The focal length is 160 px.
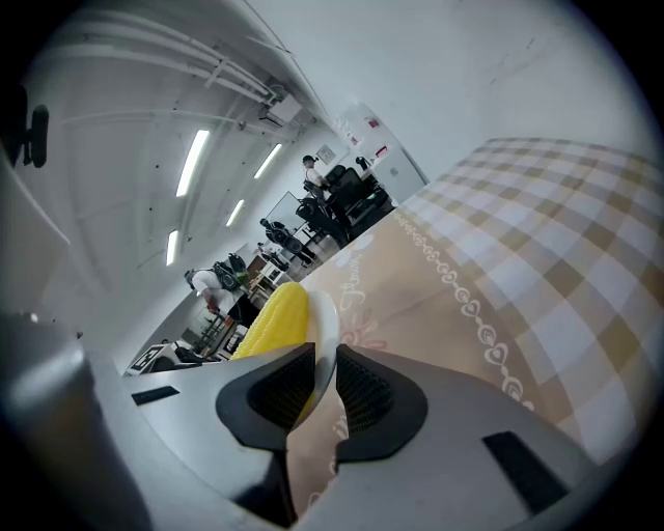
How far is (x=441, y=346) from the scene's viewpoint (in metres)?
0.115

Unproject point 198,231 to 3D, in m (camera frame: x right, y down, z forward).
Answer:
(-3.963, -0.974, 3.863)

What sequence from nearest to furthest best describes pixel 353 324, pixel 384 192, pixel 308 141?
1. pixel 353 324
2. pixel 384 192
3. pixel 308 141

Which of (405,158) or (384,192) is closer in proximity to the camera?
(405,158)

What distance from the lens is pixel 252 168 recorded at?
13.167ft

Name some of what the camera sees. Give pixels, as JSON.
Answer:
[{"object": "corn", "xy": [272, 319]}]

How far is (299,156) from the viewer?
4295mm

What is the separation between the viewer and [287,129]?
3396mm

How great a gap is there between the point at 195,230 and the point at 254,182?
2365 mm

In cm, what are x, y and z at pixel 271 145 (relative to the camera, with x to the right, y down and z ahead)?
(-169.9, -344.4, 375.1)

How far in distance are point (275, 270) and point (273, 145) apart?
3609mm

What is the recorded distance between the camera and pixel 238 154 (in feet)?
10.111

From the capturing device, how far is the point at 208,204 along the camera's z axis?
3502mm

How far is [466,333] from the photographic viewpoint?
0.105m

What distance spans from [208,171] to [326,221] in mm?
3410

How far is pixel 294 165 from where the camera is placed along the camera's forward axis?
4364 mm

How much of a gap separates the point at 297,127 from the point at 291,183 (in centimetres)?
171.4

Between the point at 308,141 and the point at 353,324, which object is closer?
the point at 353,324
